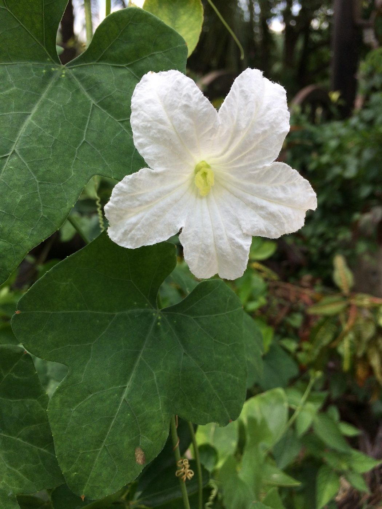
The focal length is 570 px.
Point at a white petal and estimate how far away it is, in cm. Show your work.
Pixel: (172, 121)
Edge pixels: (156, 72), (186, 170)
Apparent size = sqrt((186 - 156)^2 + (170 - 72)^2) = 102 px
Physical size: about 2.6 cm
Distance from the camera = focal length * physical size / apparent size = 570 * 2.6 / 102 = 14.5 cm
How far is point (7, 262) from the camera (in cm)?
13.7
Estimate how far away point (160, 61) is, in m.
0.16
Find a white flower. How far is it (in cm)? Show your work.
Pixel: (209, 172)
Edge pixels: (195, 275), (247, 68)
Apparent size = sqrt((247 - 195)^2 + (275 - 68)^2) = 213 px
Physical size: about 5.6 cm
Distance from the camera = focal length * physical size / apparent size = 570 * 5.6 / 213 = 15.0 cm
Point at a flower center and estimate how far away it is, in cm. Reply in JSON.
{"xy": [203, 177], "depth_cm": 15.9}
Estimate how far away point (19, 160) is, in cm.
14.6
